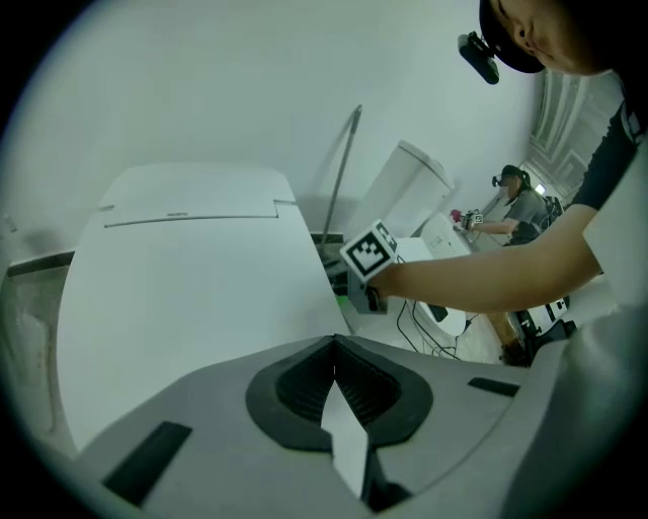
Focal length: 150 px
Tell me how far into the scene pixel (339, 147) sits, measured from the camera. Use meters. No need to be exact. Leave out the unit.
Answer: 0.57
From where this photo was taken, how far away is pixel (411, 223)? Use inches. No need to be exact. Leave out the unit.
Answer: 24
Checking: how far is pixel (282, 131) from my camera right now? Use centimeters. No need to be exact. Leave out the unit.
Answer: 44
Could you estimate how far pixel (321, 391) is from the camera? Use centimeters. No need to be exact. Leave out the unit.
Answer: 8
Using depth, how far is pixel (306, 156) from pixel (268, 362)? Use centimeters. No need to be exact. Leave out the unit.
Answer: 68
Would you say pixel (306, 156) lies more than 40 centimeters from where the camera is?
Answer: Yes
